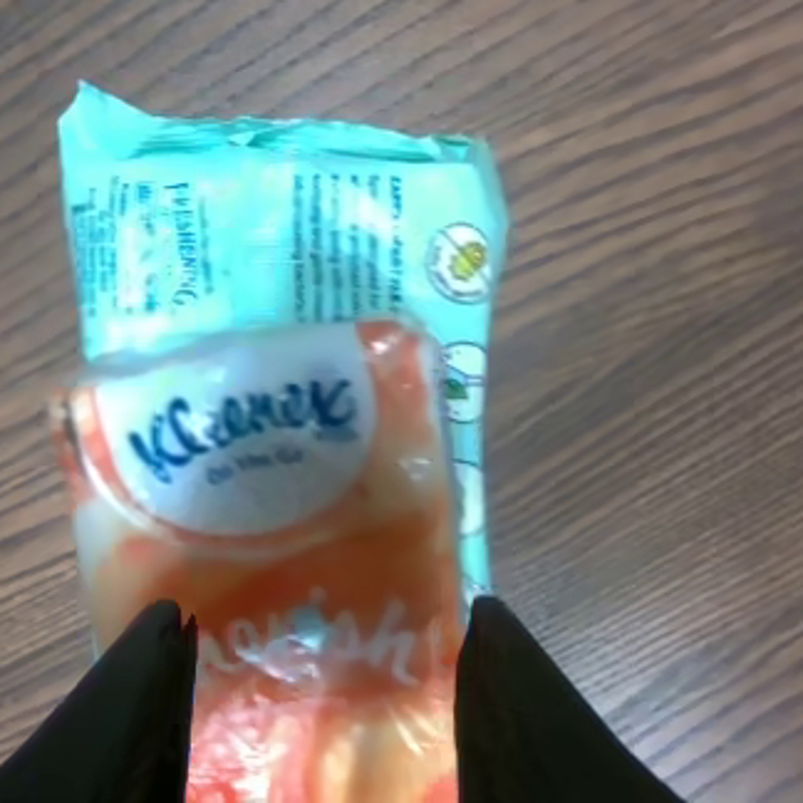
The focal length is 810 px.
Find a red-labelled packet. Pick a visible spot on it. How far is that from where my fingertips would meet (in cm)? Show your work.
Where the fingertips would meet: at (310, 644), depth ≈ 9.5 cm
Red-labelled packet: at (251, 444), depth ≈ 10.3 cm
Ahead = object depth − fingertip depth = 10.3 − 9.5 = 0.8 cm
Right of the fingertips ≈ -0.8 cm
Down from the fingertips ≈ -2.3 cm
Total distance = √(ahead² + right² + down²) = √(0.8² + (-0.8)² + (-2.3)²) = 2.6 cm
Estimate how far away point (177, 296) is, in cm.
12.4
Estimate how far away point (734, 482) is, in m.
0.239
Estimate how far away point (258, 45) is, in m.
0.237
